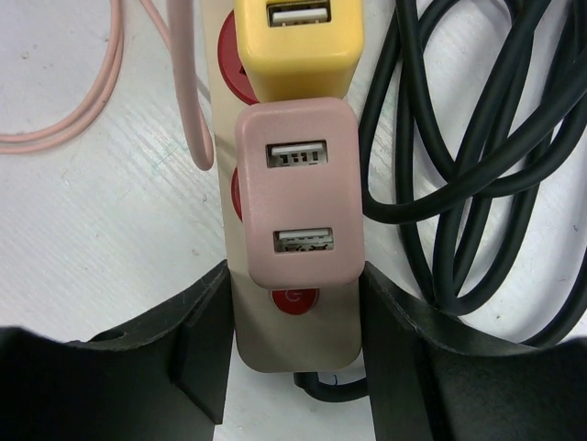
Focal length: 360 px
(1) Dragging both straight at the camera, does the yellow plug at x=300, y=46 reach it after the cream power strip?
A) yes
B) no
Solution: B
(2) If a fog effect that thickens with distance were added to this image, which of the cream power strip or the yellow plug at x=300, y=46 would stay more clearly visible?
A) the yellow plug
B) the cream power strip
Solution: A
